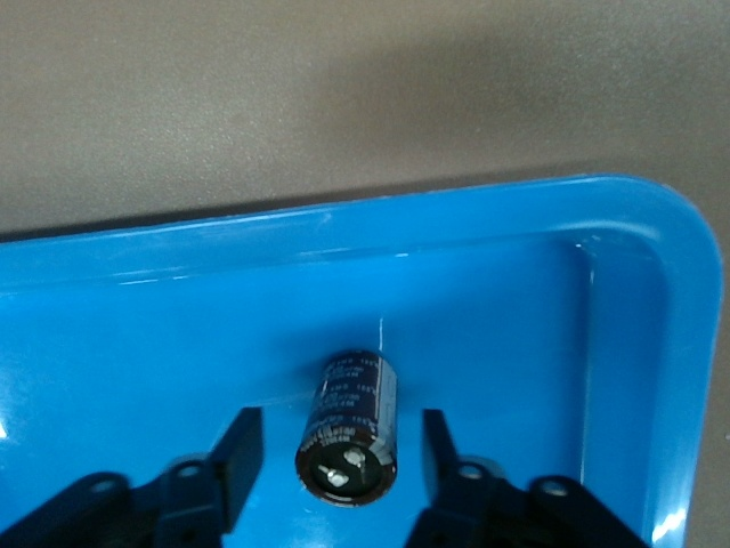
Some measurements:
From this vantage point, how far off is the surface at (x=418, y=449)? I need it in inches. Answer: About 7.2 in.
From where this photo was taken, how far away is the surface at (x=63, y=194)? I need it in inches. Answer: Depth: 6.2 in.
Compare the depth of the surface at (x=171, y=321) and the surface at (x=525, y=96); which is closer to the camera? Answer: That's the surface at (x=525, y=96).
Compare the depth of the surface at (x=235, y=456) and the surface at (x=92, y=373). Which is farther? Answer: That would be the surface at (x=92, y=373).
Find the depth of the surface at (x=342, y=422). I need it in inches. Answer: About 5.0 in from the camera.
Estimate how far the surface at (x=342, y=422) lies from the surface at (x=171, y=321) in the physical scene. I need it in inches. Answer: roughly 3.3 in
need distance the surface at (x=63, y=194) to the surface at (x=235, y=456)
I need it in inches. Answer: I'd say 4.4 in.
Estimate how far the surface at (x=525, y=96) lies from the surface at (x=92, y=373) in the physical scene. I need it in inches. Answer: Around 7.6 in, point to point.
